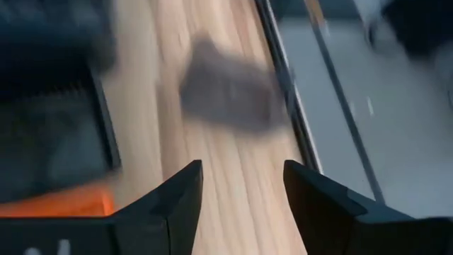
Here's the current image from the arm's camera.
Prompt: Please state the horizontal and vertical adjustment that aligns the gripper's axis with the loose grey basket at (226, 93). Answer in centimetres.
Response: left 0.7 centimetres; down 4.3 centimetres

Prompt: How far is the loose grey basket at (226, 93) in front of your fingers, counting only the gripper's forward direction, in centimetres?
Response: 37.3 centimetres

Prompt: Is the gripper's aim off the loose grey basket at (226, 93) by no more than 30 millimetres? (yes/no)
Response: no

